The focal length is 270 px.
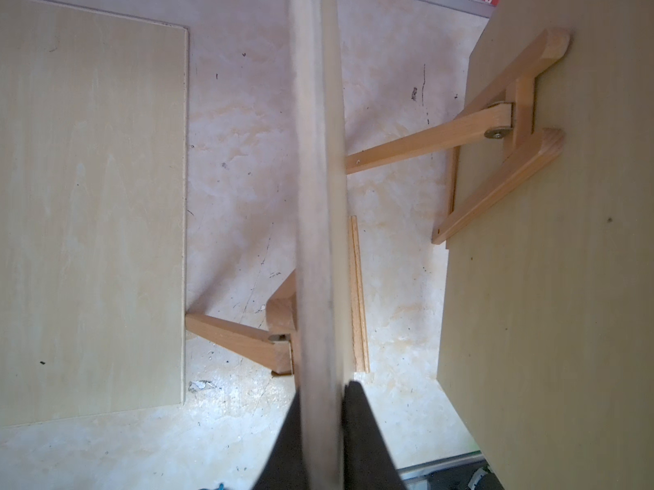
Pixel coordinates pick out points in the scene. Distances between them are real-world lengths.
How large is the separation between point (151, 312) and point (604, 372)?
405 millimetres

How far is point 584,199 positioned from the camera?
0.16 metres

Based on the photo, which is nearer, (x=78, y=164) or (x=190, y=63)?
(x=78, y=164)

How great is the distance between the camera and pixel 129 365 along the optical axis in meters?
0.33

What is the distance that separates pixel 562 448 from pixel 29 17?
23.99 inches

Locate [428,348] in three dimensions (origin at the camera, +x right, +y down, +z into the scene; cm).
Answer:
(16.3, 15.5, 44.6)

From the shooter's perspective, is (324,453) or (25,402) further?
(25,402)

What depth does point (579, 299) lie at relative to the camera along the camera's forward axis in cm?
15.9

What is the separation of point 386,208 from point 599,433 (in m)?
0.33

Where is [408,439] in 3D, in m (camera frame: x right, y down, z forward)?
(0.128, 0.286, 0.435)

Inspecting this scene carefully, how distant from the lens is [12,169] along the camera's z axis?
30.2 cm

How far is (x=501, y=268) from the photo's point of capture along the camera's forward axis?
0.25 meters

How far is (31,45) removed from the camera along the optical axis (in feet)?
1.01

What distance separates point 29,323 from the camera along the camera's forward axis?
30.5cm

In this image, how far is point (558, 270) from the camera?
17.9 cm

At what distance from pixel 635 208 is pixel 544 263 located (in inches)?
2.61

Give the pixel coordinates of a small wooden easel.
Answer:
(239, 335)

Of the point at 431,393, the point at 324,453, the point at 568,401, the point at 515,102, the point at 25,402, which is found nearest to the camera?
the point at 324,453
